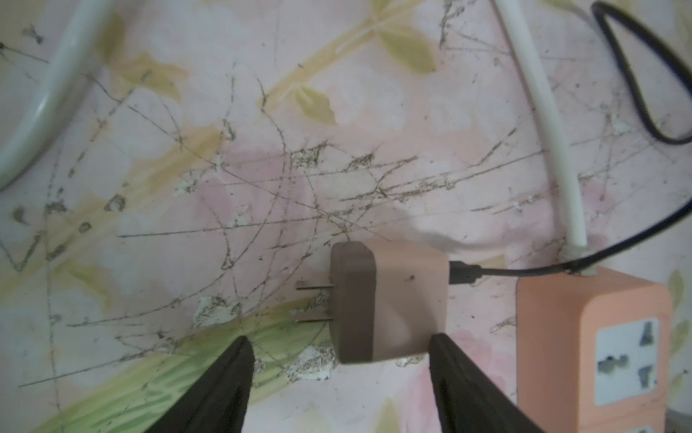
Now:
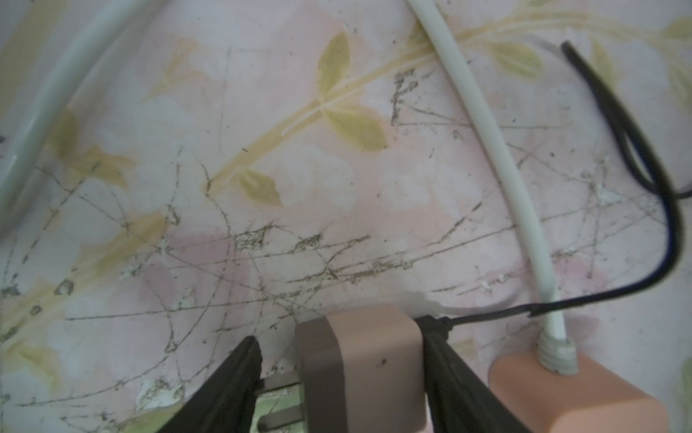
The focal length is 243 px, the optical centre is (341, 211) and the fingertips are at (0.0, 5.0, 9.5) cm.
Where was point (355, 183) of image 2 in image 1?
[405, 105]
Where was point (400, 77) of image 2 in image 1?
[448, 1]
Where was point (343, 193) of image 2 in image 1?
[394, 114]
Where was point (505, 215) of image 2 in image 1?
[536, 141]
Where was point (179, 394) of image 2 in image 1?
[236, 311]
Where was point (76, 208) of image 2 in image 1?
[126, 119]
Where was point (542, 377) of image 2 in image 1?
[567, 280]
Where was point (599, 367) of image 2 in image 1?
[613, 271]
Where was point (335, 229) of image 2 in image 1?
[385, 149]
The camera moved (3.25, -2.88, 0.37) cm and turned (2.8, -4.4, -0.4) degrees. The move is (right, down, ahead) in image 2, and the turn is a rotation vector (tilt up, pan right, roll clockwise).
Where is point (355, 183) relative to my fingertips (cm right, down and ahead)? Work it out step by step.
In image 1: (405, 105)
Lens distortion: small
Corrected for the turn = (405, 105) rotated by (-2.8, 4.4, 0.4) degrees = (425, 117)
Shift in x = 425 - 355 = 70 px
Pixels from centre = 425 - 341 = 84 px
Depth = (focal length · move right - pixels from centre · move ahead) / shift = (243 · 3.25 - 84 · 0.37) / 70 = (789.75 - 31.08) / 70 = 758.67 / 70 = 10.8 cm
Right of the camera = (x - centre x) · depth / focal length = (355 - 341) · 10.8 / 243 = 0.6 cm
Down from the camera = (y - centre y) · depth / focal length = (183 - 211) · 10.8 / 243 = -1.2 cm
From the fingertips = (right, down, depth) - fingertips = (0.6, -1.2, 10.8) - (0.0, 5.0, 9.5) = (0.6, -6.2, 1.3) cm
Between the fingers? no
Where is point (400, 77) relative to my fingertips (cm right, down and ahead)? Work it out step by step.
In image 1: (448, 1)
Lens distortion: small
Corrected for the turn = (448, 1) rotated by (-2.8, 4.4, 0.4) degrees = (468, 15)
Shift in x = 468 - 400 = 68 px
Pixels from centre = 468 - 341 = 127 px
Depth = (focal length · move right - pixels from centre · move ahead) / shift = (243 · 3.25 - 127 · 0.37) / 68 = (789.75 - 46.99) / 68 = 742.76 / 68 = 10.9 cm
Right of the camera ≈ 2.7 cm
Down from the camera ≈ -5.6 cm
From the fingertips = (right, down, depth) - fingertips = (2.7, -5.6, 10.9) - (0.0, 5.0, 9.5) = (2.7, -10.6, 1.4) cm
Between the fingers? no
